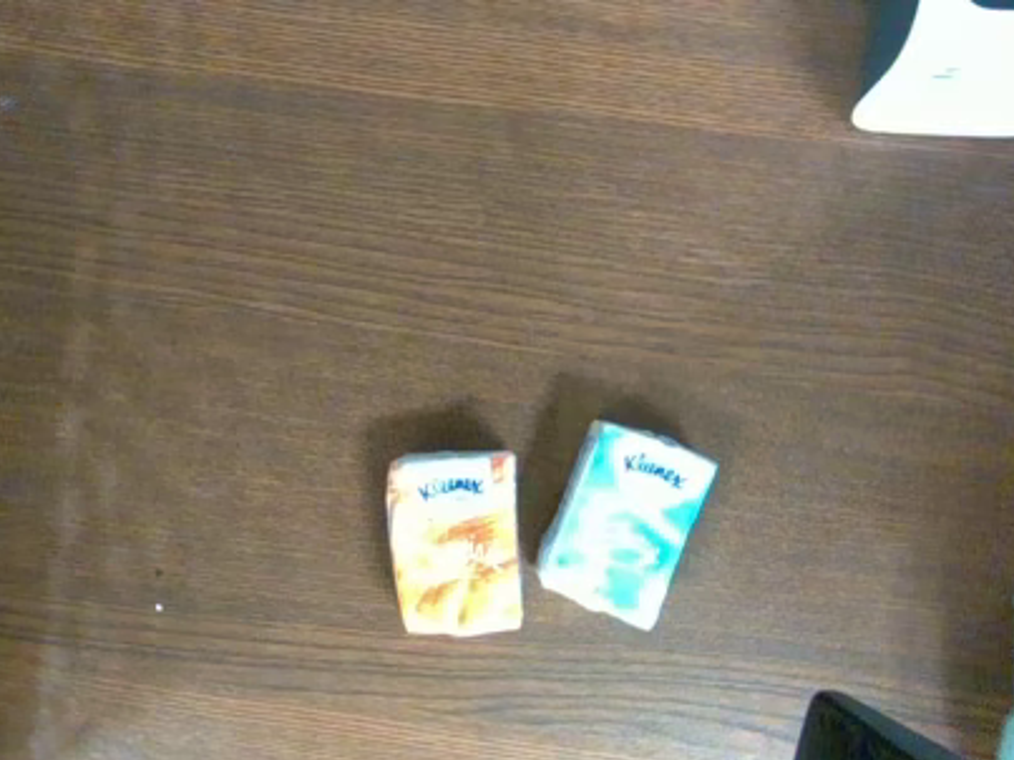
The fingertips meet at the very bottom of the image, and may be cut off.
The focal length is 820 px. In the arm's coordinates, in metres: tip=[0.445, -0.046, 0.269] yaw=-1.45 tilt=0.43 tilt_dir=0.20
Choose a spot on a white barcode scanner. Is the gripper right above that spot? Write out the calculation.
White barcode scanner: at (987, 66)
Going straight down, the gripper lands at: (419, 520)
Error right in the picture ≈ 0.212 m
Error up in the picture ≈ 0.176 m
Picture right, in the arm's axes = (cos(yaw), sin(yaw)) = (cos(-1.45), sin(-1.45)) = (0.121, -0.993)
Picture up, in the arm's axes = (-sin(yaw), cos(yaw)) = (0.993, 0.121)
Move = error right * picture right + error up * picture up = 0.212 * (0.121, -0.993) + 0.176 * (0.993, 0.121) = (0.200, -0.189) m
New position = tip + move = (0.445, -0.046) + (0.200, -0.189) = (0.645, -0.235) m
Length of the move = sqrt(0.200^2 + (-0.189)^2) = 0.275 m
Lined up (within 0.02 m)? 0.275 >= 0.02, so no
